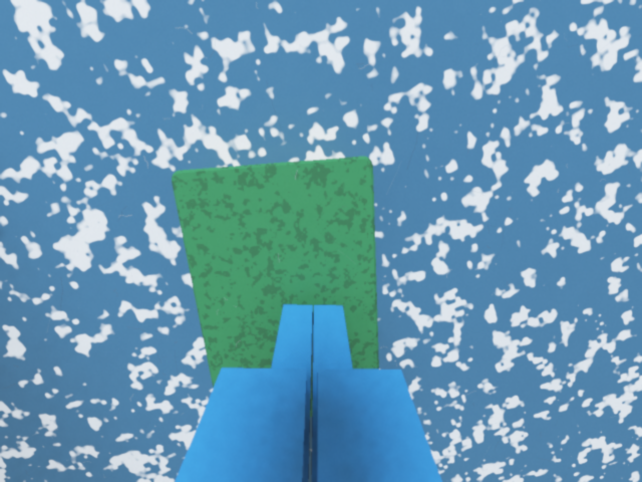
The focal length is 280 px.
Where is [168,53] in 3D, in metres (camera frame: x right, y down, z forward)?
(-0.060, -0.073, 0.109)

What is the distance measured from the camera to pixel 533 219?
13.4 cm

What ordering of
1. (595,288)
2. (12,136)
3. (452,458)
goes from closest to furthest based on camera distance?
(12,136) < (595,288) < (452,458)

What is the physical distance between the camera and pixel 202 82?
112 millimetres

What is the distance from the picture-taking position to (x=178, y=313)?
0.445 feet

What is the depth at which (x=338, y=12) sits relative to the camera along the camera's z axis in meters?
0.109

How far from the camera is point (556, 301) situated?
0.145 meters

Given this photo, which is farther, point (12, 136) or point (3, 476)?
point (3, 476)

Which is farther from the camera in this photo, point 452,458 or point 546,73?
point 452,458

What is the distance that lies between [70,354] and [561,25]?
265mm

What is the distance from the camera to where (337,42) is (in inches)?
4.40

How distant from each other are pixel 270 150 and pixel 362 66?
0.166 ft

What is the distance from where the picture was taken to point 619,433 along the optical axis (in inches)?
6.66

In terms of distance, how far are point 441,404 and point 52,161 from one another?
0.729 feet

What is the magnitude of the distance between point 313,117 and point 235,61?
0.037 meters

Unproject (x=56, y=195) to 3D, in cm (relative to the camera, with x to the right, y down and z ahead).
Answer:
(-11.3, -2.0, 12.0)

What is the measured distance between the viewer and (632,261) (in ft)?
0.466
